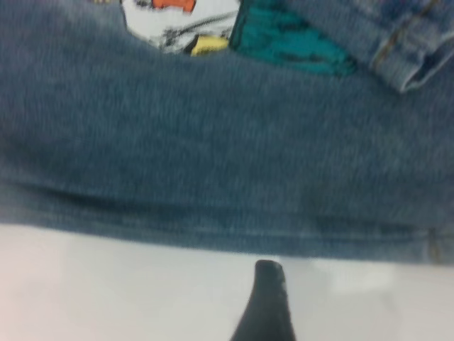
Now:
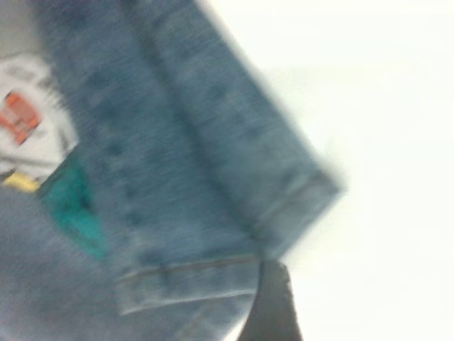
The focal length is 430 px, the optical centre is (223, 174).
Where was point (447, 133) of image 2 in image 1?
out of view
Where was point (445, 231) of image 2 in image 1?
out of view
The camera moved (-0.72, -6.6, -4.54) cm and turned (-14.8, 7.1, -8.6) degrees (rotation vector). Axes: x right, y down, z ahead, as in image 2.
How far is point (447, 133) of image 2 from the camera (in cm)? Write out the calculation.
Match in image 1: out of view, so can't triangulate
Depth ≈ 25.4 cm
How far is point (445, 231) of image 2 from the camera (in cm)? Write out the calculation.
Match in image 1: out of view, so can't triangulate
Depth ≈ 25.8 cm
